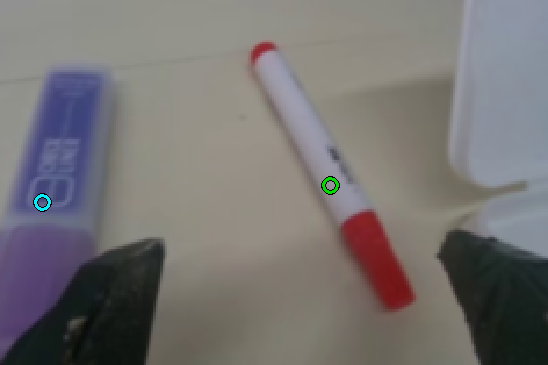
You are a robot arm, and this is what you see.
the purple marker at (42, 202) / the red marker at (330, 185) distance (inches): 3.8
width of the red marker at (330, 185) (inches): 0.6
